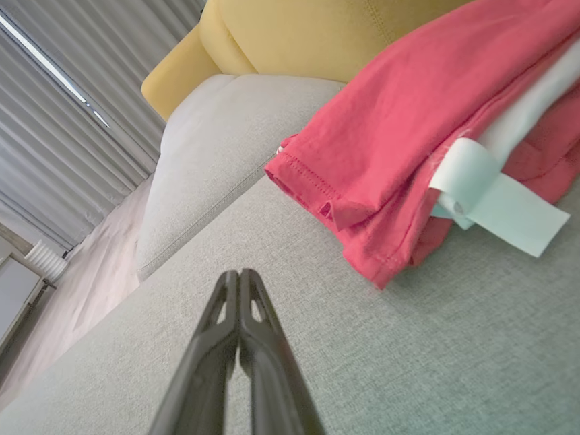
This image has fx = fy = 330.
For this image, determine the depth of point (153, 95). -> ~2.58 m
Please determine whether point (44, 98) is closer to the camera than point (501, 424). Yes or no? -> no
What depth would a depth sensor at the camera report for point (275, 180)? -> ~0.25 m
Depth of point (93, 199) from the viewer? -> ~3.47 m
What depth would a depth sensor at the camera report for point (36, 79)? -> ~2.94 m
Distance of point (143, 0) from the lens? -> ~3.01 m
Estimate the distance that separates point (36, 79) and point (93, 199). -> ~1.27 m
